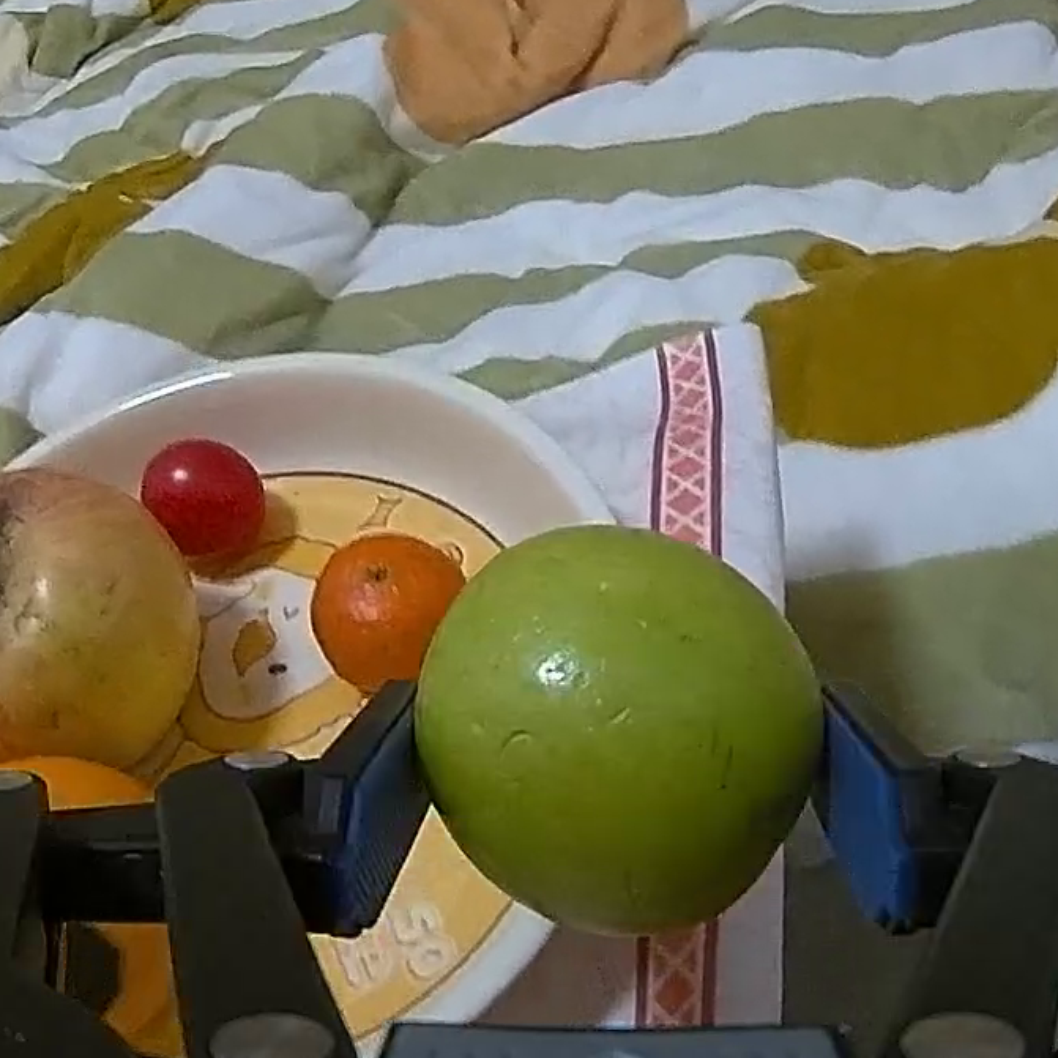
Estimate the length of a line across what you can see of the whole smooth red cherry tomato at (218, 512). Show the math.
True size: about 3.5 cm
Edges: (168, 445), (248, 552)
Size in the image = sqrt((248 - 168)^2 + (552 - 445)^2) = 134 px
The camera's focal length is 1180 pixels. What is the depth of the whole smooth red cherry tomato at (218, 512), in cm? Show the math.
Depth = focal length * true size / size in the image = 1180 * 3.5 / 134 = 30.8 cm
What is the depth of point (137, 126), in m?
0.853
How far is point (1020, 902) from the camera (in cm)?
7.3
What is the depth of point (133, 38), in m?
1.027
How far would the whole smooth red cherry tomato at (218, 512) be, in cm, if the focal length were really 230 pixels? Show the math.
Depth = focal length * true size / size in the image = 230 * 3.5 / 134 = 6.0 cm
